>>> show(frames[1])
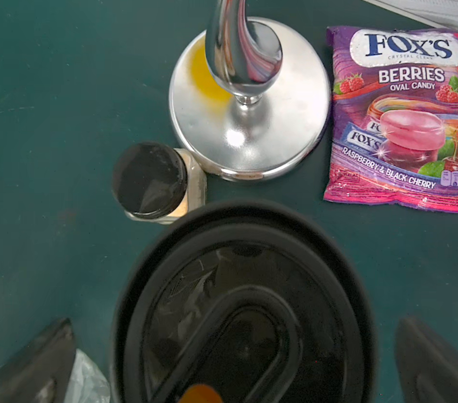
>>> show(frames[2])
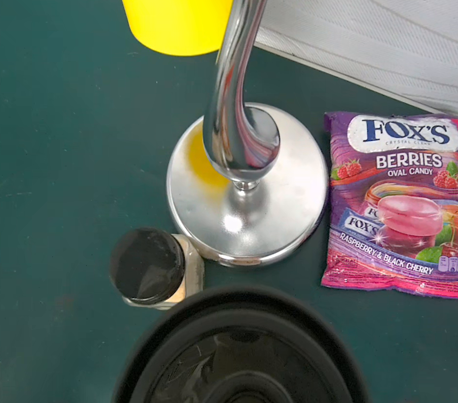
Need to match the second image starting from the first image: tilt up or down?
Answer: Up
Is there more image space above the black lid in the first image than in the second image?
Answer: No
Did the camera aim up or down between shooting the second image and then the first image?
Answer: Down
